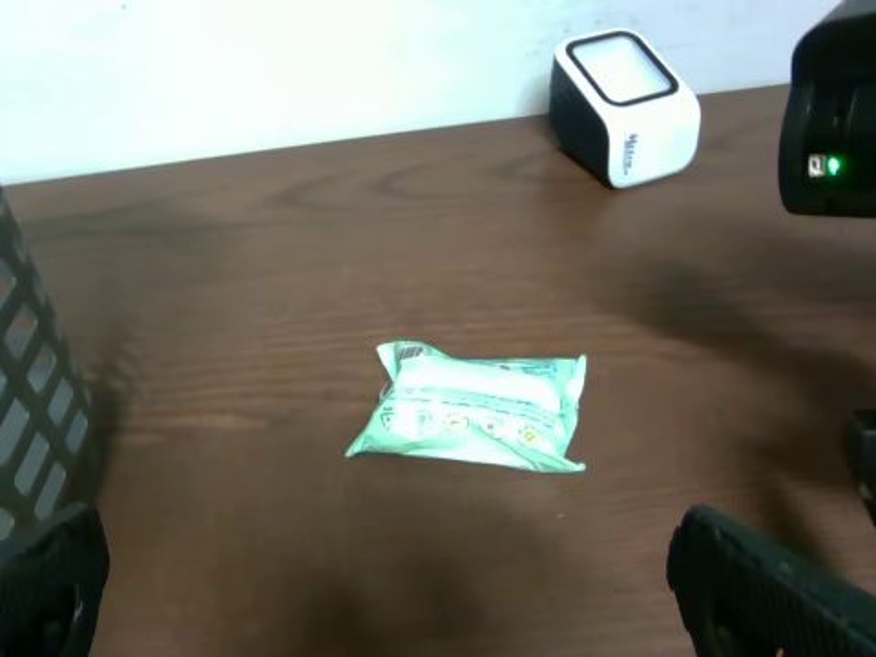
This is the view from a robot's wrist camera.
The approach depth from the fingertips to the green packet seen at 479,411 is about 19.6 centimeters.
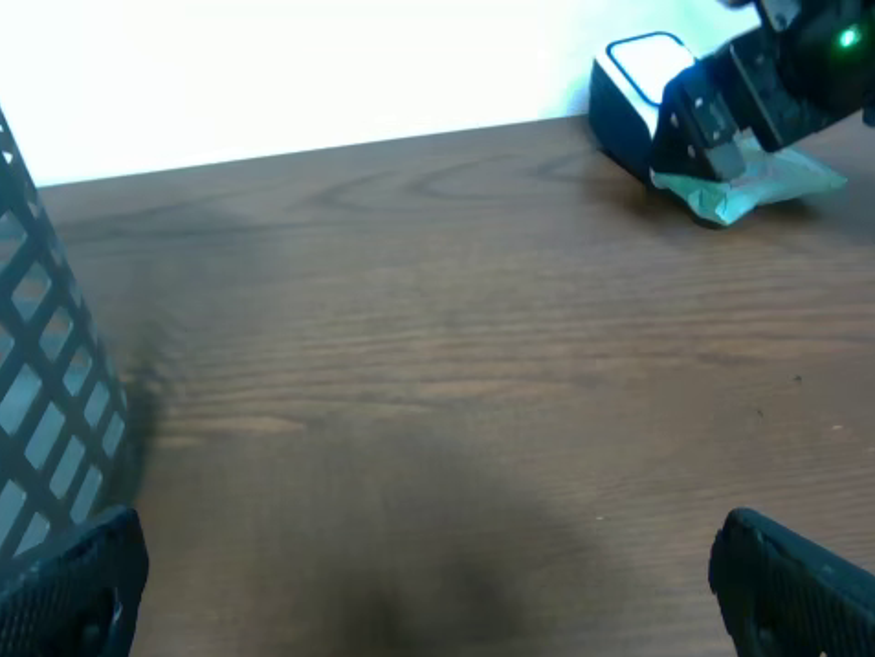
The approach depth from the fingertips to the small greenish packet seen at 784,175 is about 36.6 centimeters.
